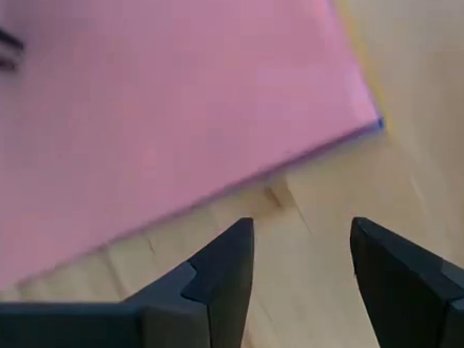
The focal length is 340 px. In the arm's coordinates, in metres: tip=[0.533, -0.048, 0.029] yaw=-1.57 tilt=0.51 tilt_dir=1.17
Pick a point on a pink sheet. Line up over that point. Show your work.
Pink sheet: pixel (186, 83)
Going straight down, the gripper lands at: (336, 212)
Error right in the picture ≈ -0.072 m
Error up in the picture ≈ 0.052 m
Picture right, in the arm's axes = (cos(yaw), sin(yaw)) = (cos(-1.57), sin(-1.57)) = (0.001, -1.000)
Picture up, in the arm's axes = (-sin(yaw), cos(yaw)) = (1.000, 0.001)
Move = error right · picture right + error up · picture up = -0.072 · (0.001, -1.000) + 0.052 · (1.000, 0.001) = (0.052, 0.072) m
Goal = tip + move = (0.533, -0.048) + (0.052, 0.072) = (0.585, 0.024) m
Distance to move = √(0.052² + 0.072²) = 0.089 m
Lined up already (within 0.02 m)? 0.089 ≥ 0.02, so no
